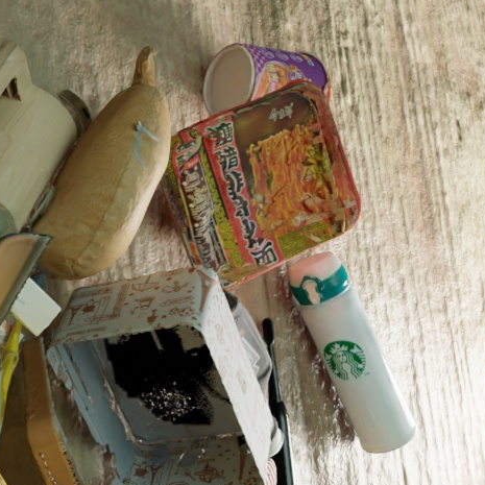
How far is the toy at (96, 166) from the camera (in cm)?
78.6
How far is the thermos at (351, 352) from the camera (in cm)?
104.3
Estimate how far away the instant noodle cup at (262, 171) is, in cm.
93.3
